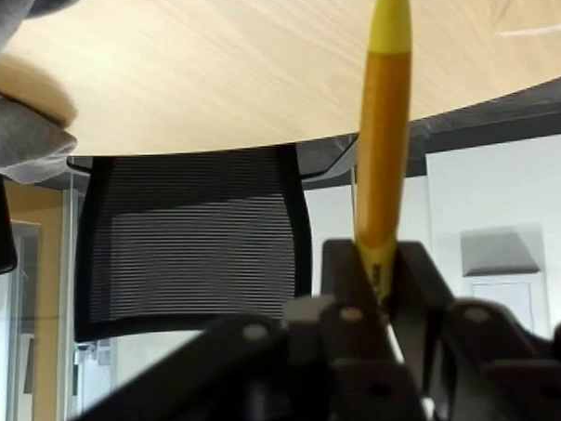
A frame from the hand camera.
Distance of the pen @ 384,122 from the lens?
(a) 149 mm
(b) 300 mm
(a)
Is the distance from the camera to the spot at 454,280 greater than the distance to the spot at 364,1?
(a) No
(b) Yes
(b)
How far into the scene is the spot at 49,25, counting from the camera?
(a) 246 mm
(b) 1484 mm
(c) 815 mm
(d) 448 mm
(d)
Work out how far the spot at 58,124 is from the camera's viewpoint.
(a) 365 mm
(b) 656 mm
(b)
Is the gap between the camera and the spot at 37,361 smaller than 2000 mm?
(a) Yes
(b) No
(b)
